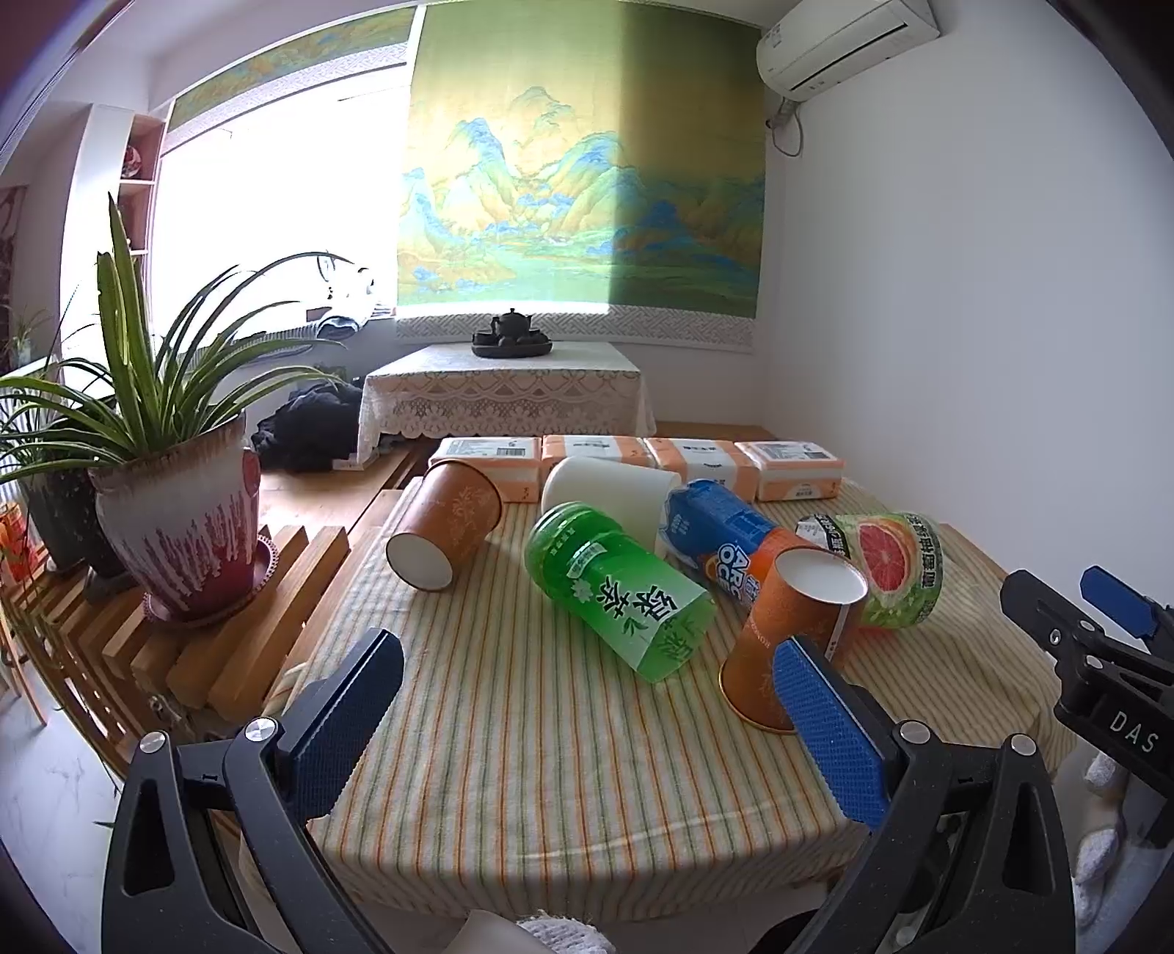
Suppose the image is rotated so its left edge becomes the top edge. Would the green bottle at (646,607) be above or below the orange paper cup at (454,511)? Below
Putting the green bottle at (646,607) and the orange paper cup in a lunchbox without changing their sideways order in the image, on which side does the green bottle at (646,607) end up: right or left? Right
